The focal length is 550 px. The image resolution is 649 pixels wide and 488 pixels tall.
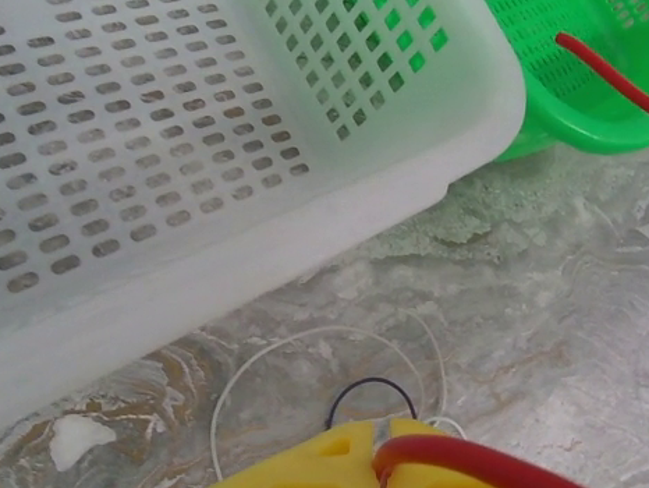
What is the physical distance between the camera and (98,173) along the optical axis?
23.7 centimetres

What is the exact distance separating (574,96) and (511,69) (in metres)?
0.193

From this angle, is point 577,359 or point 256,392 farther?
point 577,359

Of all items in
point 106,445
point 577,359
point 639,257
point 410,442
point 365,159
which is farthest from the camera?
point 639,257

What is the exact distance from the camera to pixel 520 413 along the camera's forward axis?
0.276 m

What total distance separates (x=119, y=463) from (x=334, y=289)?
11.5 centimetres

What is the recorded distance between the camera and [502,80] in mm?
195

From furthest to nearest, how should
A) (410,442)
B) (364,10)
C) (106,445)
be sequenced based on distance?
1. (364,10)
2. (106,445)
3. (410,442)

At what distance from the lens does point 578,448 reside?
281 millimetres

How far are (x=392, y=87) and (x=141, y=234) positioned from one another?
12.3 centimetres

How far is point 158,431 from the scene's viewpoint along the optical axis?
0.220 metres

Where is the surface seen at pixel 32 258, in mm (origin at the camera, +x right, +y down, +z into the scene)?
(-112, 6, 219)

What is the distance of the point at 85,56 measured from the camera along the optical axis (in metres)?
0.252

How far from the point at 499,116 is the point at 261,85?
13.2 centimetres

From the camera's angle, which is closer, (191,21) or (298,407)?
(298,407)

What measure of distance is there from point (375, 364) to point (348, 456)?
0.185m

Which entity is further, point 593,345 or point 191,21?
point 593,345

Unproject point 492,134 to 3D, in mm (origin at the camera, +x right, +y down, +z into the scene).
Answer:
(58, -38, 186)

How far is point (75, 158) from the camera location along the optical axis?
0.236m

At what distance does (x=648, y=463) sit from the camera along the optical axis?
0.964 ft

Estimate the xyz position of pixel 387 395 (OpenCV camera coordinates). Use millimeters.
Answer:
(30, 71, 256)

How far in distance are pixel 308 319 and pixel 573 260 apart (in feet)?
0.569

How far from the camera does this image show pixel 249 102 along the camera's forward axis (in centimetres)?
27.1
